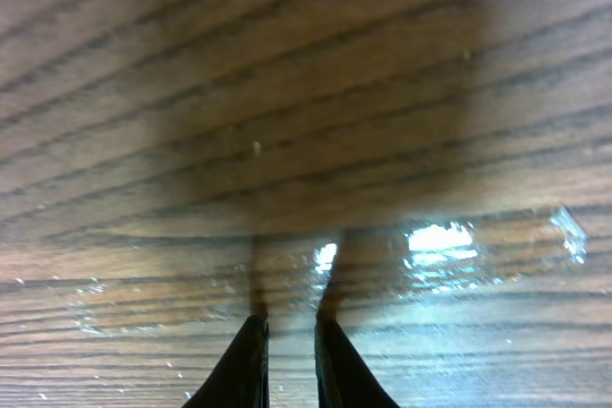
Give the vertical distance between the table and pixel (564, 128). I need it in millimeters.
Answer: 0 mm.
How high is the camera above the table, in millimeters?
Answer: 68 mm.
